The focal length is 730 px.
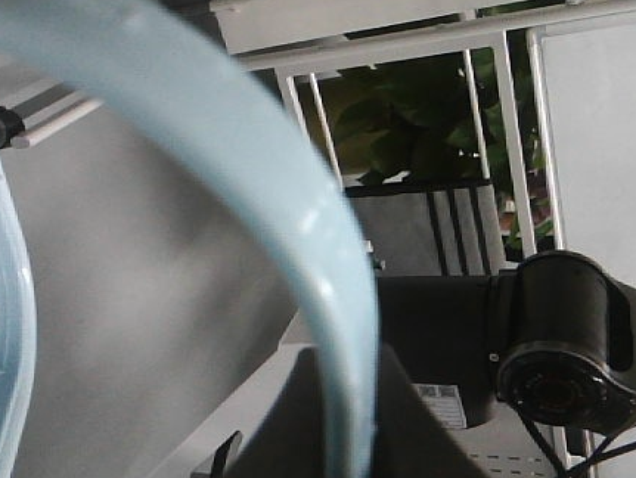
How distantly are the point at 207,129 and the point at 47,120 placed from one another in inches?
45.50

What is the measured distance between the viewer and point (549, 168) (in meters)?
1.128

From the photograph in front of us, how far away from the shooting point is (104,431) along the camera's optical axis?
1.352 m

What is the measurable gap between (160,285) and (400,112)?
67.8cm

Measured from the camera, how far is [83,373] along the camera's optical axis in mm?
1298

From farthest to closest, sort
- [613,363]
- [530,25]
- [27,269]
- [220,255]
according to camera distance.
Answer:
[220,255] > [530,25] > [613,363] > [27,269]

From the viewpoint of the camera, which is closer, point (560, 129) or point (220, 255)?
point (560, 129)

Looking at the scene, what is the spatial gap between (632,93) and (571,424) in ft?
2.551

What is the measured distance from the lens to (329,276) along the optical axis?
0.273 ft

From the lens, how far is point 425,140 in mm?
1699

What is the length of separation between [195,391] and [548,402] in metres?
1.325

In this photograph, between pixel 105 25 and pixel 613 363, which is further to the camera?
pixel 613 363

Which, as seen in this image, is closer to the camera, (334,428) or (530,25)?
(334,428)

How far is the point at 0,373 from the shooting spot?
0.885ft

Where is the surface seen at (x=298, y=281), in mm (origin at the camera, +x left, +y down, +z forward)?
(2, 5, 81)

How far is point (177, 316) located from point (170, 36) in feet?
4.982

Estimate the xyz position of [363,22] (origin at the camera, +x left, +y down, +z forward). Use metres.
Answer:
(-0.089, -0.420, 1.397)

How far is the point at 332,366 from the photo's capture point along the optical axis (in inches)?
3.13

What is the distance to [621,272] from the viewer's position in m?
1.164

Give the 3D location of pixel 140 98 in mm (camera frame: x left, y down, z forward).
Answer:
(18, -15, 76)

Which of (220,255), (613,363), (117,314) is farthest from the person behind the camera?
(220,255)

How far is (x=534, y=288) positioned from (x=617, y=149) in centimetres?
75.1

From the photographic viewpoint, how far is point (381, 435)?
0.088m
